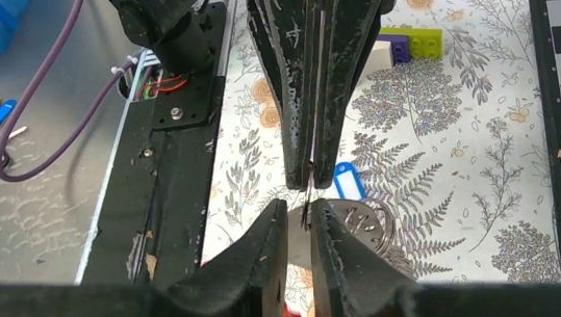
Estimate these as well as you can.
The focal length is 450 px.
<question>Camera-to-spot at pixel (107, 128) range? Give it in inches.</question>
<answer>21.6</answer>
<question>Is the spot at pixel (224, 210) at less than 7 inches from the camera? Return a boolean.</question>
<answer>False</answer>
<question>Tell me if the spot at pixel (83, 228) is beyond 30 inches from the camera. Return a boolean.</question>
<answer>False</answer>
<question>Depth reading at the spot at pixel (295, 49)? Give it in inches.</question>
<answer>5.3</answer>
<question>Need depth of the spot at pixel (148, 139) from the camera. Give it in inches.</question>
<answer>20.3</answer>
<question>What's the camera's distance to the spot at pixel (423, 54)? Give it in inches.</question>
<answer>18.0</answer>
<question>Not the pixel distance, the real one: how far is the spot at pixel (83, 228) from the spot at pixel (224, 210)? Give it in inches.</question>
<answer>6.2</answer>
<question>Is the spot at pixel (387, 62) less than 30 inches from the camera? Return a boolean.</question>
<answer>True</answer>
